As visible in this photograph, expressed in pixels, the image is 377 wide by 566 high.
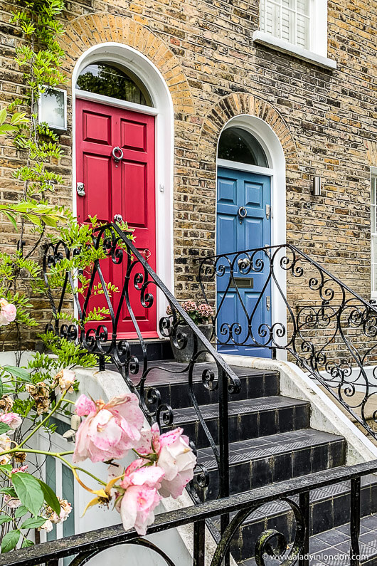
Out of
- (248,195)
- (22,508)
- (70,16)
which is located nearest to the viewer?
(22,508)

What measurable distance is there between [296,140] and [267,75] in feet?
2.50

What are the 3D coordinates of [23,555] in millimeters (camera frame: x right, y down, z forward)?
(-260, 430, 815)

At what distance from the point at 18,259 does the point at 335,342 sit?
3.90m

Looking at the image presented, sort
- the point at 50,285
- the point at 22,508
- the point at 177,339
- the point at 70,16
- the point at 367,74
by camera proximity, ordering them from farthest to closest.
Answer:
the point at 367,74, the point at 70,16, the point at 50,285, the point at 177,339, the point at 22,508

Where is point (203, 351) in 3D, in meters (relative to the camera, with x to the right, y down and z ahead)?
(0.07, 0.32, 2.46)

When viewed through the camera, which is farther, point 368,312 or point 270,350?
point 270,350

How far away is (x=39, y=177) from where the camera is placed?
3656 millimetres

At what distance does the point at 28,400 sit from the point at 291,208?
392 cm

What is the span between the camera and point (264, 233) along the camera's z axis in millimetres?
5578

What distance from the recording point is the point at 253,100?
17.6ft

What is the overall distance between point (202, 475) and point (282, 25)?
5.30 m

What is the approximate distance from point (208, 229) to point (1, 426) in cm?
376

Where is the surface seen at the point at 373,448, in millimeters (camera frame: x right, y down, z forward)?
(1207, 1084, 3379)

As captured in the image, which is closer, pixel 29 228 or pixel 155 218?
pixel 29 228

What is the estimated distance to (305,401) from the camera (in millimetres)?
3729

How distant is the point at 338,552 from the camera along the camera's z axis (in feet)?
8.50

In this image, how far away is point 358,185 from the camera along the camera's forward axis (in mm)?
6375

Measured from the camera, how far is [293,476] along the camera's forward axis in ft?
10.2

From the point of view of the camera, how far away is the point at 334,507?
2.95 meters

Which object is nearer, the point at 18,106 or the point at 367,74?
the point at 18,106

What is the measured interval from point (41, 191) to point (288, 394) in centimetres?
233

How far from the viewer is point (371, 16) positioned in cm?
664
